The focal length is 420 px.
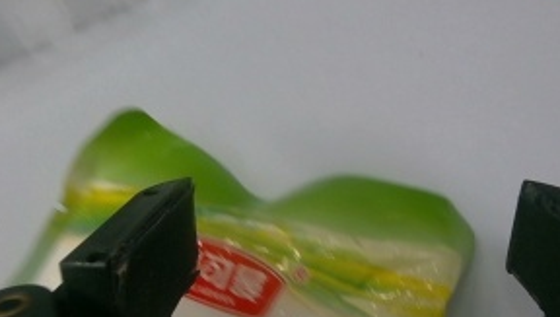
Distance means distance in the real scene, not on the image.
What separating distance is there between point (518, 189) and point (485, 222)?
0.076ft

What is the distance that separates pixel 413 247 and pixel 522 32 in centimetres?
16.9

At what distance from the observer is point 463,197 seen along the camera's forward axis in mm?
168

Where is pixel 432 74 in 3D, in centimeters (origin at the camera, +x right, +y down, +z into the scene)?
(7.9, -4.3, 21.5)

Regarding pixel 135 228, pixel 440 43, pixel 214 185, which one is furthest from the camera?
pixel 440 43

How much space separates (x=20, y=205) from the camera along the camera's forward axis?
0.612ft

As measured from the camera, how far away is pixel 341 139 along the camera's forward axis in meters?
0.193

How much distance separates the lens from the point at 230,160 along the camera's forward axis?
191mm

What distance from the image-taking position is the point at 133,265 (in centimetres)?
6.9

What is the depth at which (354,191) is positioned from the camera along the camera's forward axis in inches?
5.97

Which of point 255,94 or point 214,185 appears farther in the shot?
point 255,94

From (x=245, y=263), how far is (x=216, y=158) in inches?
3.00

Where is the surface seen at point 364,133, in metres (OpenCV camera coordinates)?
(0.039, -0.012, 0.194)

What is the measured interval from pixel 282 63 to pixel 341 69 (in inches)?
1.23

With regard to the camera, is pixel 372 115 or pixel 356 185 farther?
pixel 372 115

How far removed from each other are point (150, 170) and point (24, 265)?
6.4 centimetres

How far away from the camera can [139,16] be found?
267 millimetres

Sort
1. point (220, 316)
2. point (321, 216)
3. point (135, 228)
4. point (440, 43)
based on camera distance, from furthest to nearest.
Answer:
point (440, 43) > point (321, 216) > point (220, 316) > point (135, 228)

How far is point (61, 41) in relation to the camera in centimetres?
25.8

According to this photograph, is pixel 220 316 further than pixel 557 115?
No

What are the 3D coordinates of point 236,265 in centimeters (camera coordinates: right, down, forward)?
(-1.3, 3.2, 12.5)

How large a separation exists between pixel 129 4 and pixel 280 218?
199 mm

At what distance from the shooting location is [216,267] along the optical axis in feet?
0.406
